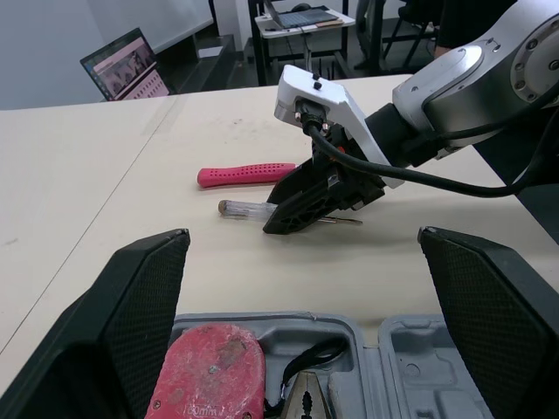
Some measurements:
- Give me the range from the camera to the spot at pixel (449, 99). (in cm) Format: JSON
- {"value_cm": 21.4}
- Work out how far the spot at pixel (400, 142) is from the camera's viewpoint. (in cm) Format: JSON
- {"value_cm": 23.6}
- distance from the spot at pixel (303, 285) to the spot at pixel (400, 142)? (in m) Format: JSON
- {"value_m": 0.123}
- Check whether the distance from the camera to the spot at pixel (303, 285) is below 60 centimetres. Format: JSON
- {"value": true}
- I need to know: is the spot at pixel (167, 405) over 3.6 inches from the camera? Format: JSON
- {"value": true}
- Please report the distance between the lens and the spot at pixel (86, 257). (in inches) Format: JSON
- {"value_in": 12.0}
